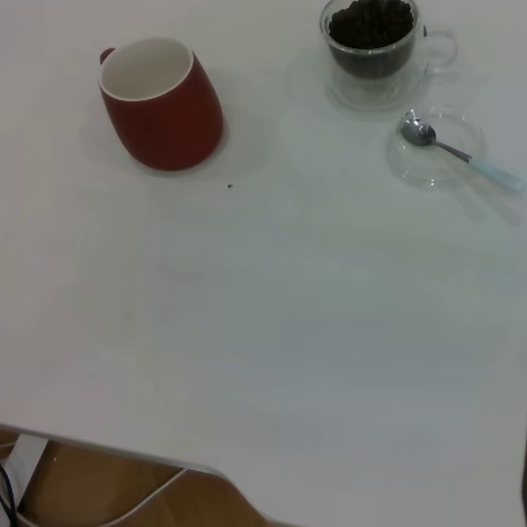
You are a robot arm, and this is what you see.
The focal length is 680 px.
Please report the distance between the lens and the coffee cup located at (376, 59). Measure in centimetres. 57.3
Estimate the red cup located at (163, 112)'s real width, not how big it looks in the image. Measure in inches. 3.5
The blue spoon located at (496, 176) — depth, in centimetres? 57.1
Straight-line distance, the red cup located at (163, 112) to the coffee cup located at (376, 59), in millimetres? 180
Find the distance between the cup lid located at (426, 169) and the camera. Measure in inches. 23.0
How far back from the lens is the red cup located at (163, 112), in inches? 21.9
